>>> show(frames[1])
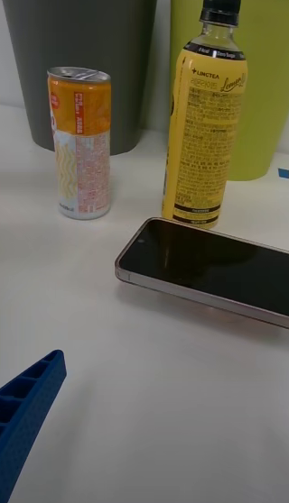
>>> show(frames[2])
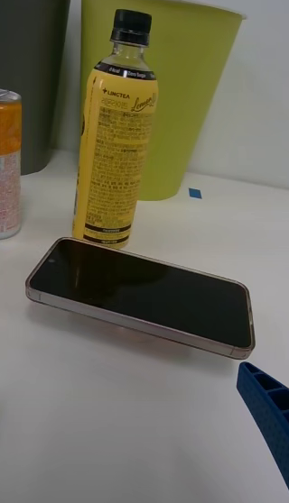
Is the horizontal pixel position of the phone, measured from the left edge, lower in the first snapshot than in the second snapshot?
No.
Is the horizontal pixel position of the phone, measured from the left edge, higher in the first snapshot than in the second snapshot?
Yes.
